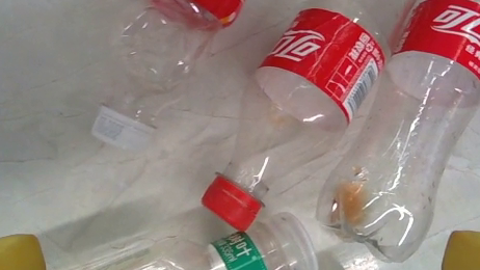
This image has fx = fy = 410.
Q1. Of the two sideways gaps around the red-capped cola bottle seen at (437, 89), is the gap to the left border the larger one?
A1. yes

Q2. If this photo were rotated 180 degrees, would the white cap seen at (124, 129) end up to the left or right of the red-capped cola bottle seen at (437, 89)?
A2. right

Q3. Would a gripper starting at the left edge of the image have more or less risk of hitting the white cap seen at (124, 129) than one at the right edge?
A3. more

